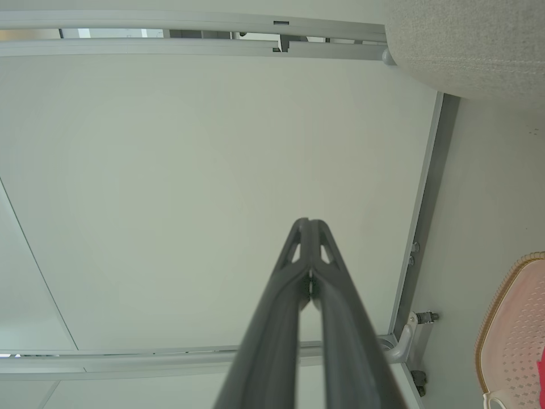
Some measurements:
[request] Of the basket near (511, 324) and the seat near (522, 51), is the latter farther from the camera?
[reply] No
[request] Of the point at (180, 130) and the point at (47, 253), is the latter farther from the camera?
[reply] Yes
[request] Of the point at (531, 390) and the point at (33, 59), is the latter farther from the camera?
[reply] Yes
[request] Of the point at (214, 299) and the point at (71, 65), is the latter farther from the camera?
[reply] No
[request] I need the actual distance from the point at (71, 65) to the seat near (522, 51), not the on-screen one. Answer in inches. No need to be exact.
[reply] 33
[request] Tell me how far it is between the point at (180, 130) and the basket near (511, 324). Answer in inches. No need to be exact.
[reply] 32
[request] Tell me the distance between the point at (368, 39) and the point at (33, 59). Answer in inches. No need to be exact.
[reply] 31
